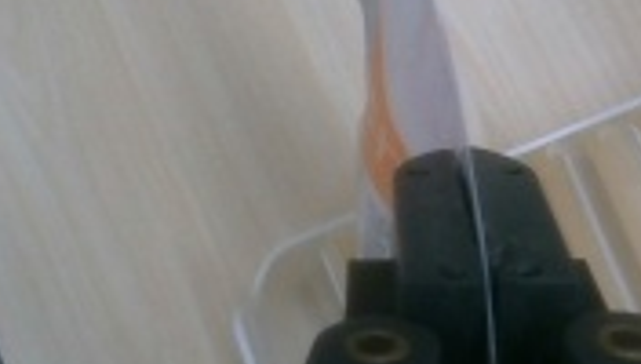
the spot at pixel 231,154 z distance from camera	38 cm
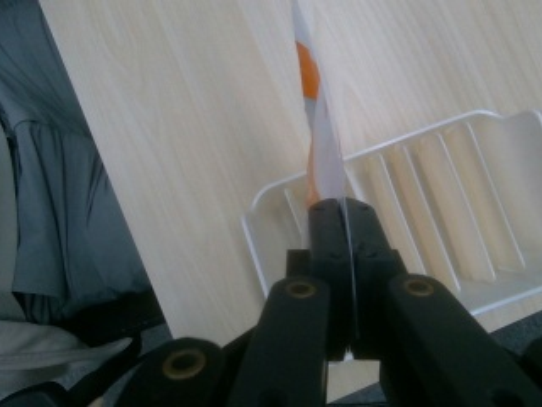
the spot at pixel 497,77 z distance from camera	34 cm
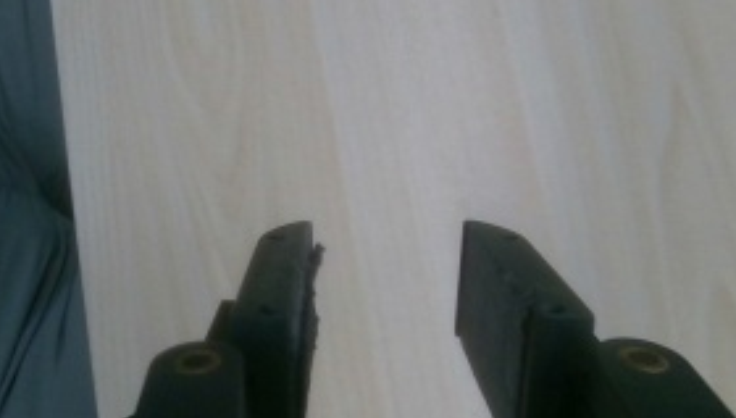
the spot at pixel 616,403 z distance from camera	6 cm
